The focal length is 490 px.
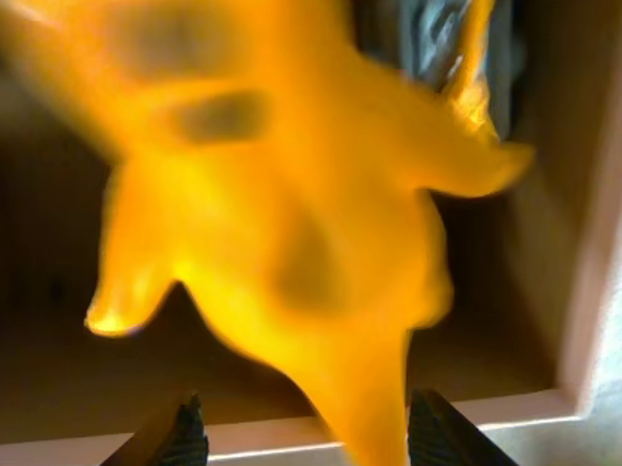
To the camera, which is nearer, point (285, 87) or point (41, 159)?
point (285, 87)

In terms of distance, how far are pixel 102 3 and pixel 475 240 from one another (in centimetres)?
14.5

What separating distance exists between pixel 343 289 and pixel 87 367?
93 millimetres

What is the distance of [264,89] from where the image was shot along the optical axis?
12.2 centimetres

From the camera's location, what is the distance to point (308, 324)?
0.121m

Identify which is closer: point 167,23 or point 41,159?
point 167,23

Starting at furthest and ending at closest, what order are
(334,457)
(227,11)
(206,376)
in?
(334,457)
(206,376)
(227,11)

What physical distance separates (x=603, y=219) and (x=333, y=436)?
90mm

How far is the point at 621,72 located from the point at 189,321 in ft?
0.513

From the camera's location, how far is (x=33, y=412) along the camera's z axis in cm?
13.3

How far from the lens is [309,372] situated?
4.83 inches

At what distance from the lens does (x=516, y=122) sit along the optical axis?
15.4cm

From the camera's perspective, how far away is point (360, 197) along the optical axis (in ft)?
0.400

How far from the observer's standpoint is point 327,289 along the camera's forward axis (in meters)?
0.121

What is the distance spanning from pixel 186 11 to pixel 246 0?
0.048 ft

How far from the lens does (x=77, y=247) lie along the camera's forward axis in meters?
0.200

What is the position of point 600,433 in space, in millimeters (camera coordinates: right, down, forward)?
(170, 118, 281)

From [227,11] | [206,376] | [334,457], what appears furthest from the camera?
[334,457]

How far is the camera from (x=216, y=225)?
126mm

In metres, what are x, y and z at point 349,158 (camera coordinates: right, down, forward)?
(0.010, -0.019, 0.122)

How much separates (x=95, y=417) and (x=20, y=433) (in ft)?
0.060

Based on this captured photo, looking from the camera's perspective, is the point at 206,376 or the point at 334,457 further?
the point at 334,457

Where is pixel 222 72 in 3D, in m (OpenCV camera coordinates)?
(-0.022, -0.040, 0.121)
